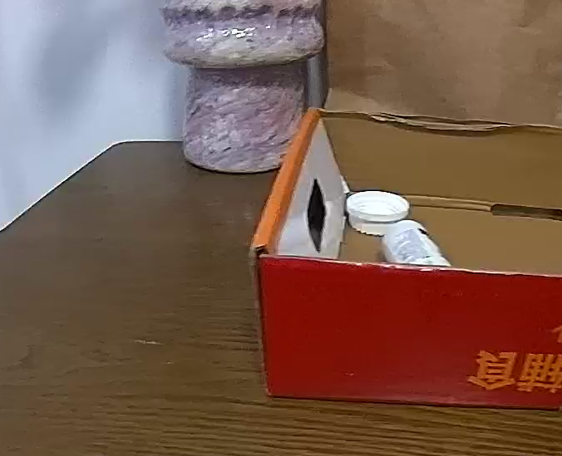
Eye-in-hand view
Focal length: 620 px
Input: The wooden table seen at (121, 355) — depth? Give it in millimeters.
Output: 300 millimeters
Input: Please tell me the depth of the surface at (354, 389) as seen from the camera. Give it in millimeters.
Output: 258 millimeters
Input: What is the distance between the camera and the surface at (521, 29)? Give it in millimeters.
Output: 465 millimeters
